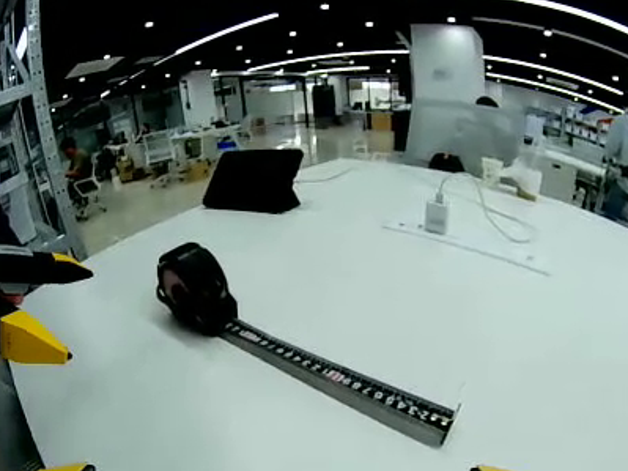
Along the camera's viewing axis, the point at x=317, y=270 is 17 in out.
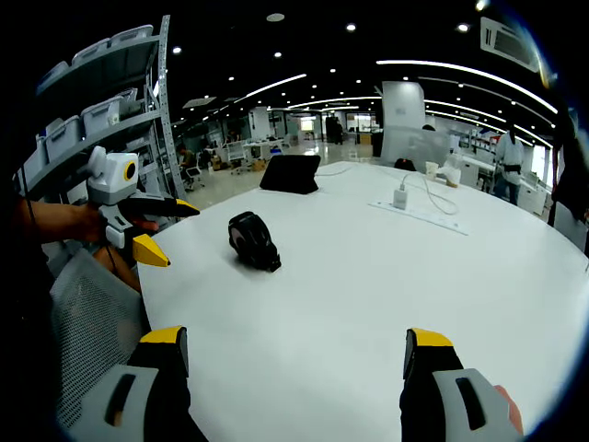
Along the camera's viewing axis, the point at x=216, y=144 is 193 in out.
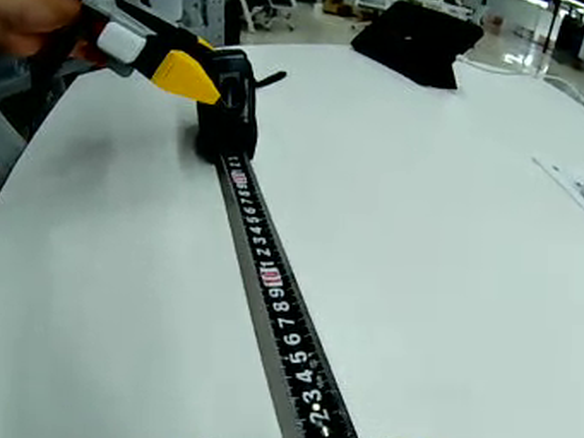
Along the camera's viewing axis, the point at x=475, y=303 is 8 in out.
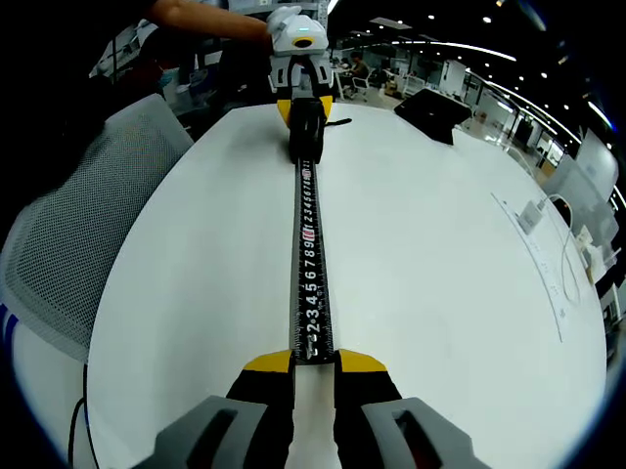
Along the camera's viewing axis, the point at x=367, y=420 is 2 in out.
